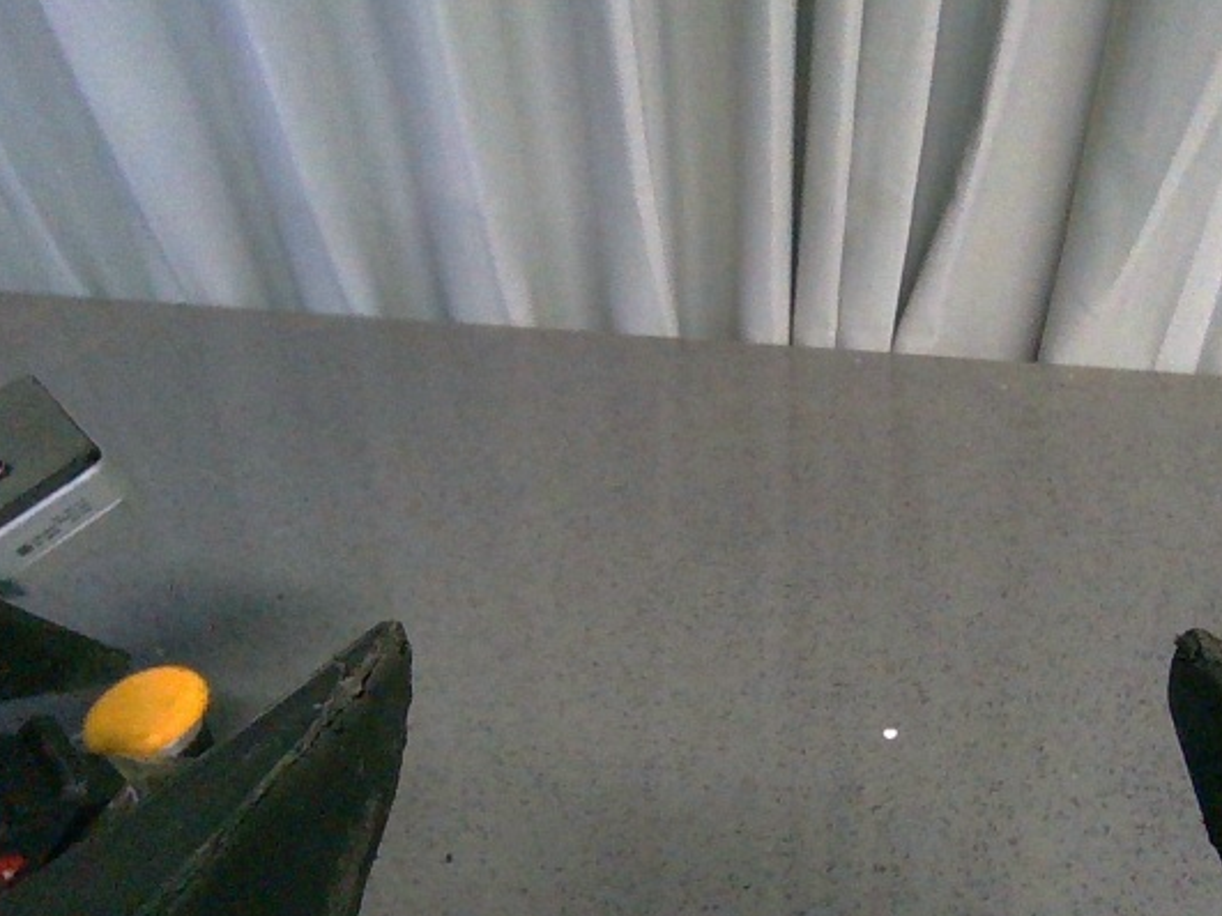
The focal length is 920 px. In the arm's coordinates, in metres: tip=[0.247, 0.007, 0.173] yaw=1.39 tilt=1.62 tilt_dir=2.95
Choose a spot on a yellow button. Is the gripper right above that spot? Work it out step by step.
Yellow button: at (155, 707)
Going straight down, the gripper lands: below the picture
Gap right in the picture ~ -0.205 m
Gap up in the picture ~ 0.157 m
Picture right, in the arm's axes = (cos(yaw), sin(yaw)) = (cos(1.39), sin(1.39)) = (0.180, 0.984)
Picture up, in the arm's axes = (-sin(yaw), cos(yaw)) = (-0.984, 0.180)
Move = gap right * picture right + gap up * picture up = -0.205 * (0.180, 0.984) + 0.157 * (-0.984, 0.180) = (-0.191, -0.173) m
Target = tip + move = (0.247, 0.007) + (-0.191, -0.173) = (0.056, -0.166) m
Length of the move = sqrt((-0.191)**2 + (-0.173)**2) = 0.258 m
Lined up (within 0.02 m)? 0.258 >= 0.02, so no
